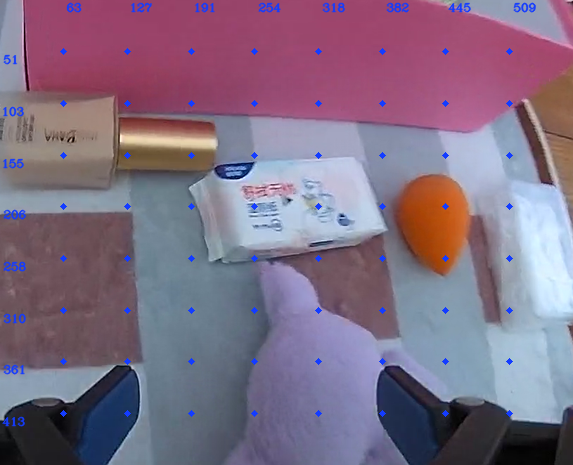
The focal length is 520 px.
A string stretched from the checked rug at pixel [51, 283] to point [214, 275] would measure 3 inches.
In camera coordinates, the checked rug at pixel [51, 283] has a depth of 8 inches.
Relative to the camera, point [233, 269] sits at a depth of 10 inches.
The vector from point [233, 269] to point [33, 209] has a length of 4 inches.
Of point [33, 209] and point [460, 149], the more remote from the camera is point [460, 149].
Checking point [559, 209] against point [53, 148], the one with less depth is point [53, 148].
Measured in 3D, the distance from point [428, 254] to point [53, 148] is 8 inches.
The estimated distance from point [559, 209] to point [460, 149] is 3 inches.
